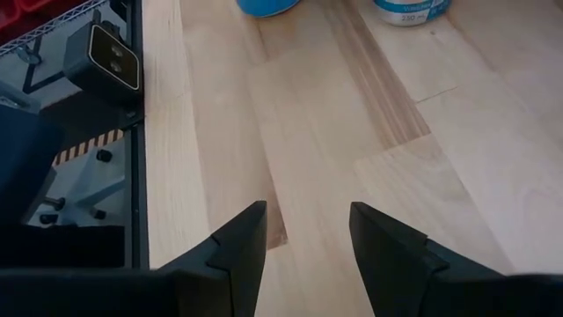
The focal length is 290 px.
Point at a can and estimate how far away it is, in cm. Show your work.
Location: (401, 12)
Endpoints: (379, 13), (443, 13)
Apparent span = 443 − 379 = 64 px
Physical span ≈ 4.0 cm
Distance = focal length × physical span ÷ apparent span = 290 × 4.0 ÷ 64 = 18.1 cm
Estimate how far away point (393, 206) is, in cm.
14.7
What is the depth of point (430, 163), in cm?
14.9
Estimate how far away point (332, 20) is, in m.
0.21
